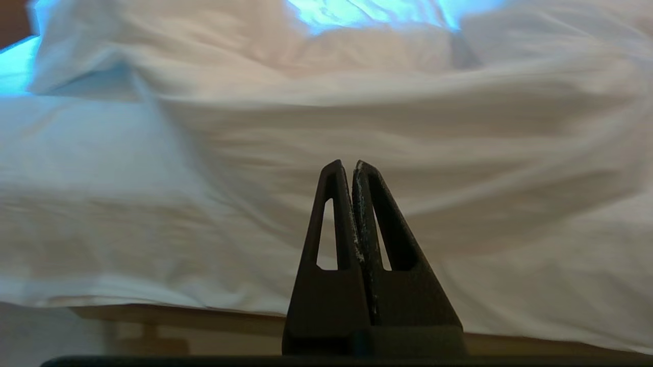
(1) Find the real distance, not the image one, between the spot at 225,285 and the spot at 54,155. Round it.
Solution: Around 31 cm.
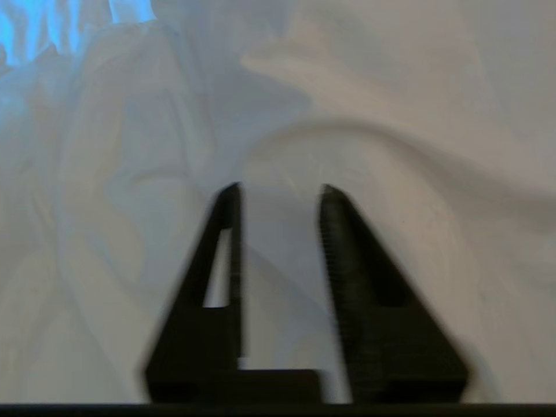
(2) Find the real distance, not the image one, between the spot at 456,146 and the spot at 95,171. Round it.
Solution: Around 28 cm.
